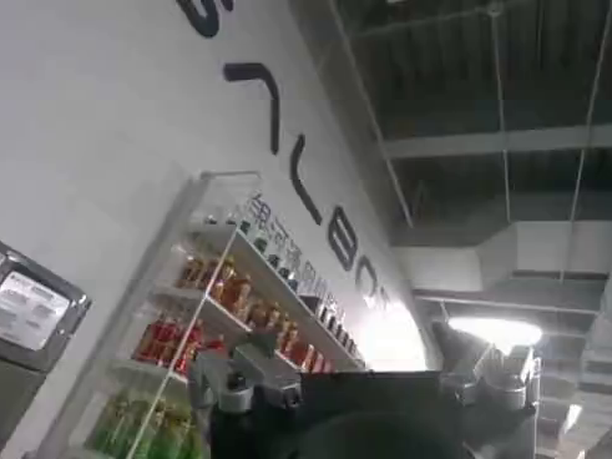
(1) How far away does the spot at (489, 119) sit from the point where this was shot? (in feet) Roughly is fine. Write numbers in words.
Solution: Twelve feet.
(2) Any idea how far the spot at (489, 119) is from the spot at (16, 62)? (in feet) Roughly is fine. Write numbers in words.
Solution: Twelve feet.
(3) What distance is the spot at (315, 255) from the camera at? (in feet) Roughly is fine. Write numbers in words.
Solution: Eleven feet.
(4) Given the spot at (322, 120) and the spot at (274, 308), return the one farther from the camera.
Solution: The spot at (322, 120).
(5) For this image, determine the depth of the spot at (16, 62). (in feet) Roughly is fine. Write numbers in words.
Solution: Five feet.
